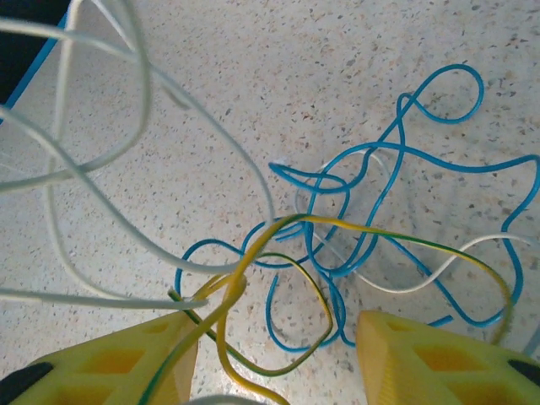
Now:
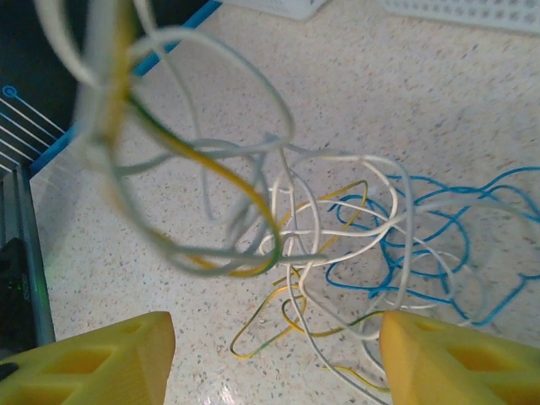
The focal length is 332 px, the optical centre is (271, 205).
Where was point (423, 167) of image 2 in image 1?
[335, 122]
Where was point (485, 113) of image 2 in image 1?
[405, 35]
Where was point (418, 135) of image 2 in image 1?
[328, 80]
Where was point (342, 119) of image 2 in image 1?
[243, 75]
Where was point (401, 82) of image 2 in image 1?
[306, 13]
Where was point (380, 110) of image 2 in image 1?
[284, 55]
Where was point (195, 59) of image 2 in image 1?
[92, 31]
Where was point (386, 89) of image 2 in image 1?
[289, 26]
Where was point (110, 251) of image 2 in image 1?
[21, 280]
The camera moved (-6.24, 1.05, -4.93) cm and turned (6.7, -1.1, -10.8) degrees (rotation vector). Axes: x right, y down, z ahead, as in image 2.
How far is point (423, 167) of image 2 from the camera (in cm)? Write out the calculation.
In image 1: (335, 122)
Lens distortion: small
With the camera's turn undone = (335, 122) rotated by (-6.7, 1.1, 10.8) degrees = (351, 175)
Shift in x = 351 - 423 = -72 px
Pixels from centre = 351 - 271 = 80 px
Depth = (focal length * move right - pixels from centre * move ahead) / shift = (332 * (-6.24) - 80 * (-4.93)) / (-72) = (-2071.68 - (-394.4)) / (-72) = -1677.28 / (-72) = 23.3 cm
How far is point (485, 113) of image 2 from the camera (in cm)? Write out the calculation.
In image 1: (405, 35)
Lens distortion: small
With the camera's turn undone = (405, 35) rotated by (-6.7, 1.1, 10.8) degrees = (431, 107)
Shift in x = 431 - 485 = -54 px
Pixels from centre = 431 - 271 = 160 px
Depth = (focal length * move right - pixels from centre * move ahead) / shift = (332 * (-6.24) - 160 * (-4.93)) / (-54) = (-2071.68 - (-788.8)) / (-54) = -1282.88 / (-54) = 23.8 cm
